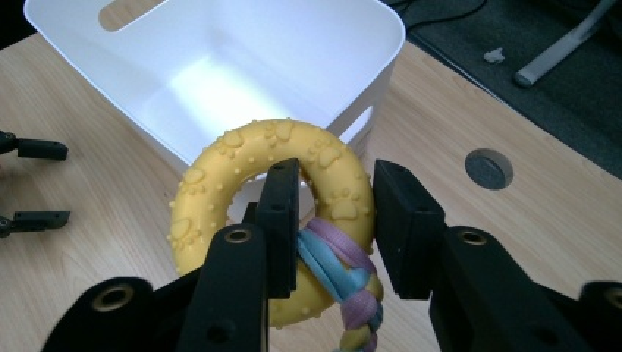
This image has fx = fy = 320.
Prompt: Estimate depth: the white bin @ column 222, row 66. Give it in m. Reply in plain English.
Response: From where the picture was taken, the white bin @ column 222, row 66 is about 0.393 metres away.

Prompt: hey which is further back, pixel column 476, row 97 or pixel column 360, row 144
Reply in plain English.
Response: From the camera's viewpoint, the farther of pixel column 476, row 97 and pixel column 360, row 144 is pixel column 476, row 97.

Prompt: how much behind pixel column 247, row 140 is pixel column 266, row 57
Give it in m. Reply in plain English.
Response: Pixel column 266, row 57 is more remote from the camera than pixel column 247, row 140 by 0.277 metres.

Prompt: How far does the camera sit from pixel column 82, row 157? Give it in m. Reply in plain English.
Response: The camera sees pixel column 82, row 157 at a depth of 0.354 metres.

Prompt: Distance of pixel column 528, row 179 from the lens? Give it in m. Reply in plain English.
Response: The range from the camera to pixel column 528, row 179 is 0.327 metres.

Prompt: how far is pixel column 360, row 144 from the white bin @ column 222, row 66 in real life
Give it in m. Reply in plain English.
Response: The distance separating the white bin @ column 222, row 66 and pixel column 360, row 144 is roughly 0.212 metres.

Prompt: What distance separates pixel column 147, row 144 from the camera? Give it in m. Reply in plain English.
Response: Relative to the camera, pixel column 147, row 144 sits at a depth of 0.359 metres.

